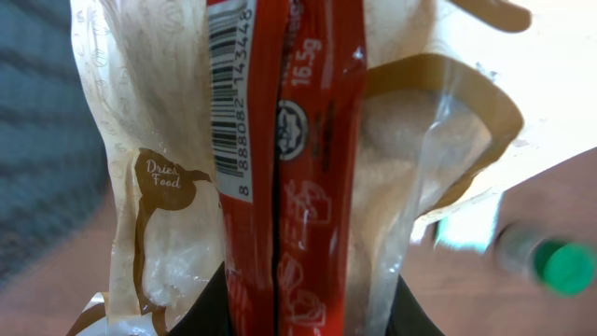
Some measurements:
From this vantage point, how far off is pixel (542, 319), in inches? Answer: Roughly 18.5 in.
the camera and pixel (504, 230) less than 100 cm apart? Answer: Yes.
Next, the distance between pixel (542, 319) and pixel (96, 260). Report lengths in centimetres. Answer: ~65.8 cm
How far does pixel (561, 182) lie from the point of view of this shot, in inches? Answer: Pixel (561, 182) sits about 17.3 in away.
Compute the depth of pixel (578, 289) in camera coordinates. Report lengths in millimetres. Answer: Around 369 mm.
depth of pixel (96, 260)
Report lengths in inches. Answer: Close to 15.3 in.
